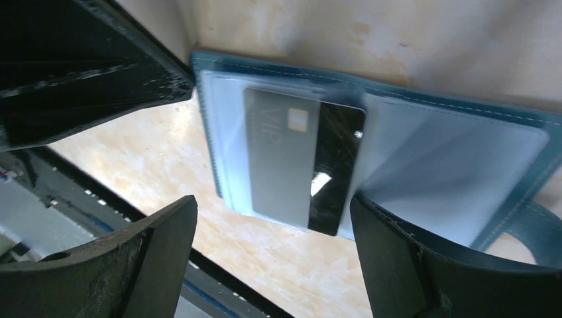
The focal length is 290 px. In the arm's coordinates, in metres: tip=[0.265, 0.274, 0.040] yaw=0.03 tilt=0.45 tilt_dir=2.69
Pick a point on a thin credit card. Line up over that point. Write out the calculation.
Thin credit card: at (303, 132)
Where the gripper would land: (283, 185)
Offset right in the picture ~ 0.010 m
Offset up in the picture ~ 0.036 m
Picture right, in the arm's axes = (cos(yaw), sin(yaw)) = (cos(0.03), sin(0.03)) = (1.000, 0.030)
Picture up, in the arm's axes = (-sin(yaw), cos(yaw)) = (-0.030, 1.000)
Move = offset right * picture right + offset up * picture up = 0.010 * (1.000, 0.030) + 0.036 * (-0.030, 1.000) = (0.009, 0.036) m
Goal = tip + move = (0.265, 0.274) + (0.009, 0.036) = (0.274, 0.310) m
Distance to move = sqrt(0.009**2 + 0.036**2) = 0.037 m
Lined up before moving (within 0.02 m)? 0.037 >= 0.02, so no
